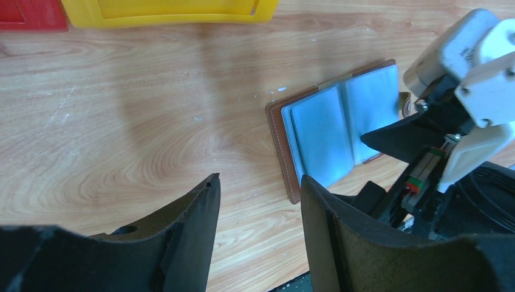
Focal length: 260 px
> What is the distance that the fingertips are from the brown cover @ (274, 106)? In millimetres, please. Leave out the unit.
99
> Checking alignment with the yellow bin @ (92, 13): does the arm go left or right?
left
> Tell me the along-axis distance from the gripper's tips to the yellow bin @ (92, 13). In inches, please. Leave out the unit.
2.1
